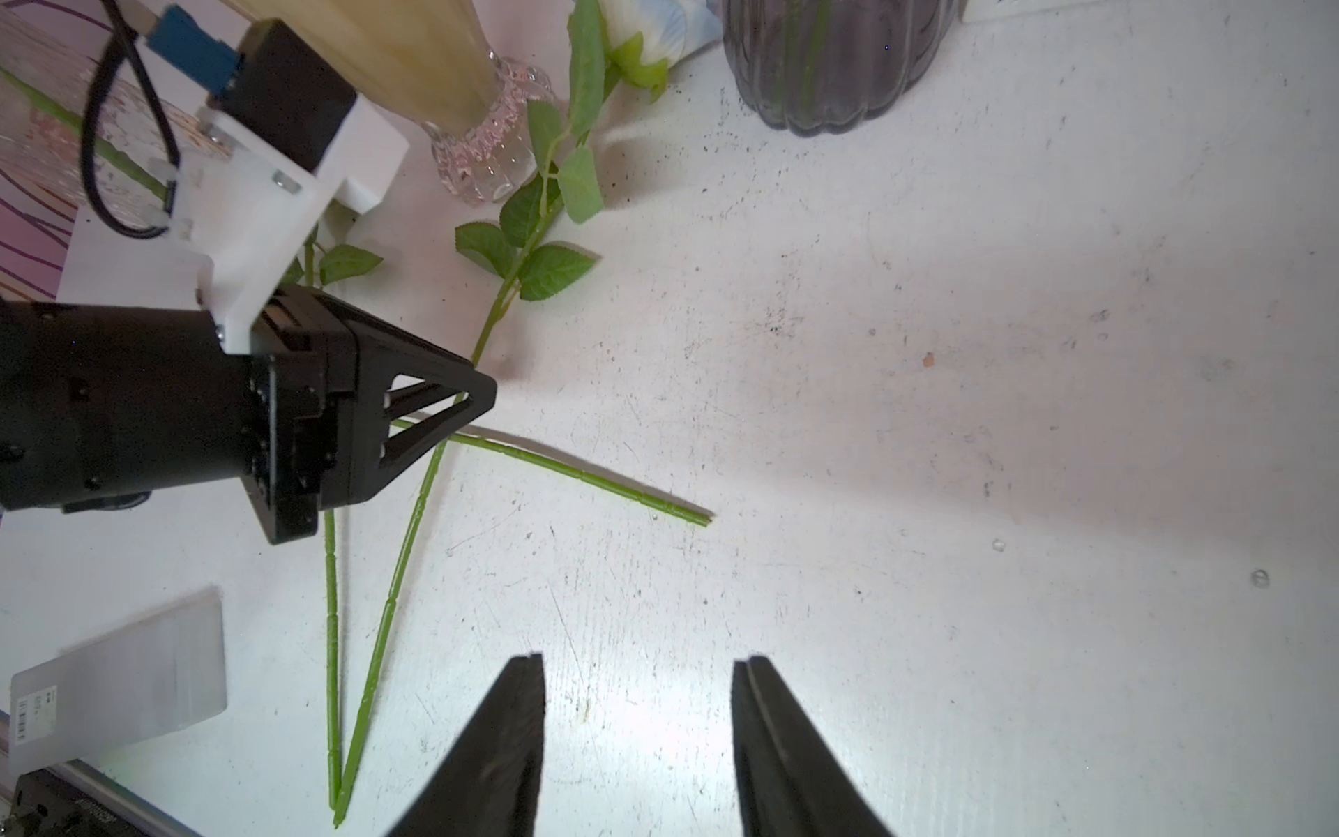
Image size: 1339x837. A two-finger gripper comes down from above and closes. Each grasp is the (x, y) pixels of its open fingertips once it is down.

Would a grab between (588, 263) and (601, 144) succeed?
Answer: No

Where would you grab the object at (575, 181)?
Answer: [[563, 215], [628, 196]]

